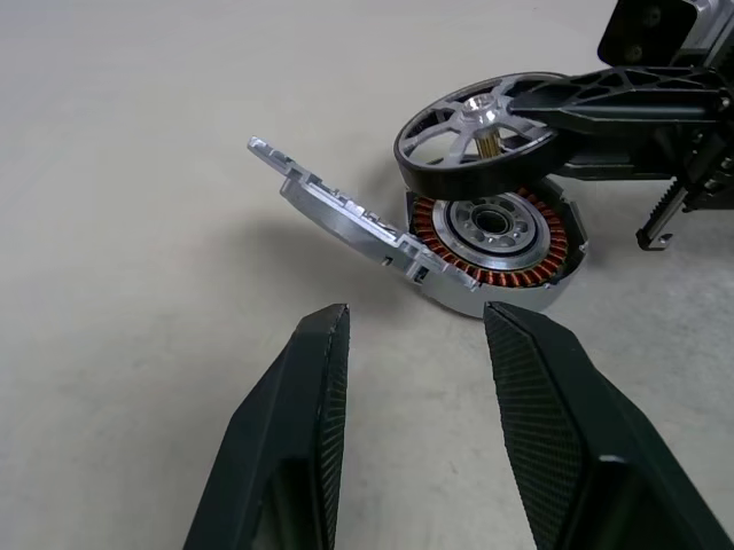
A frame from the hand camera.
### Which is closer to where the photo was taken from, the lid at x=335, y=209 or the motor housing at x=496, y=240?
Pretty sure it's the lid.

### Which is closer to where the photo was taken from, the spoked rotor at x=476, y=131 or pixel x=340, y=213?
Pretty sure it's pixel x=340, y=213.

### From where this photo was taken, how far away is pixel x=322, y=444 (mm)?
63mm, roughly.

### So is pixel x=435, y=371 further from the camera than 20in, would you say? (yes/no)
No

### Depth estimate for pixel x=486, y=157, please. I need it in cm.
The camera is 17.4cm from pixel x=486, y=157.

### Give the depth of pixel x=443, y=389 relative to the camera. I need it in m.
Its depth is about 0.181m.

